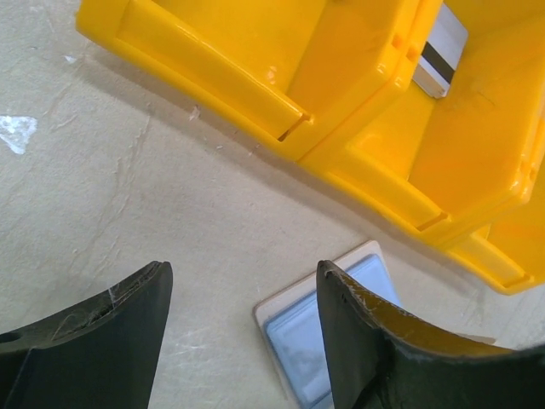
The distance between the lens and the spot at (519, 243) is 12.3 in.
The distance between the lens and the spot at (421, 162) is 10.9 in.
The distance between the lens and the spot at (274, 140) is 7.4 in.
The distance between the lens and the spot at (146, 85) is 7.3 in.
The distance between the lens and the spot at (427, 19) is 6.8 in.
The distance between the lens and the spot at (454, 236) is 9.7 in.
